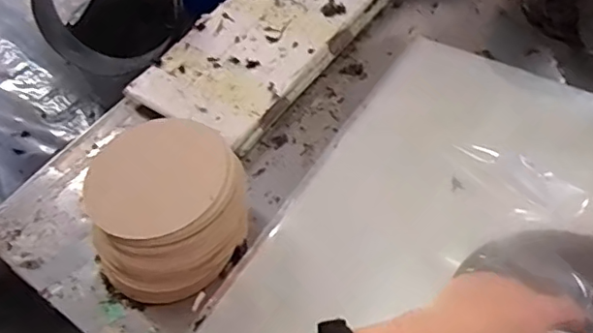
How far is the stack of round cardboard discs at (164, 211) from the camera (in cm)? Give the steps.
Edge pixels: (164, 118), (164, 304)
Physical size ≈ 18.3 cm
Size in pixels = 304 - 118 = 186 px
Focal length ≈ 560 px
Depth = focal length × physical size / size in pixels = 560 × 18.3 / 186 = 55.1 cm
